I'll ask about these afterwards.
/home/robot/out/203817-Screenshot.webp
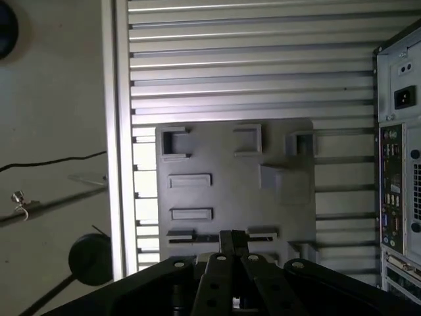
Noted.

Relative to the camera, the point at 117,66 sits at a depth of thirty-seven centimetres.
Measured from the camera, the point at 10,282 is one hundred eighteen centimetres away.
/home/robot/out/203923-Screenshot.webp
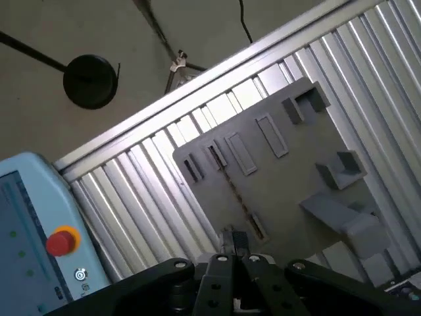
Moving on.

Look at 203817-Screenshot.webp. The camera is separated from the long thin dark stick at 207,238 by thirty-five centimetres.
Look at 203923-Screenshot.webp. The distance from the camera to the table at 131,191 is thirty-six centimetres.
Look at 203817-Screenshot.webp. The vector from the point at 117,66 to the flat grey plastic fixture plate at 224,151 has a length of twenty centimetres.
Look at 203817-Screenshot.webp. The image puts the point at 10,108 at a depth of one hundred fifteen centimetres.
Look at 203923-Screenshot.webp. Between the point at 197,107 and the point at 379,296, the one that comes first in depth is the point at 379,296.
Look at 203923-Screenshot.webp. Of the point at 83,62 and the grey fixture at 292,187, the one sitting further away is the point at 83,62.
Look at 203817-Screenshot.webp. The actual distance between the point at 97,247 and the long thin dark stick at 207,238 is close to ninety-eight centimetres.
